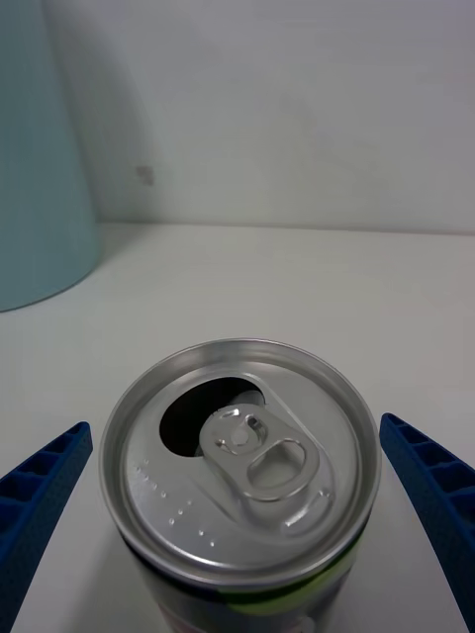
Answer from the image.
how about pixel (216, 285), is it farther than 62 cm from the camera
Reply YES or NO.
NO

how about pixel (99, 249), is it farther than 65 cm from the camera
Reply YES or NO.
NO

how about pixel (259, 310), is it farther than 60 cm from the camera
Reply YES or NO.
NO

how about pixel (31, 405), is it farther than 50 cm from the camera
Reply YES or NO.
NO

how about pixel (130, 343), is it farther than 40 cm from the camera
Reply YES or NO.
NO

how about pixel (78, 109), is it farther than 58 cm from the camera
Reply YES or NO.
NO

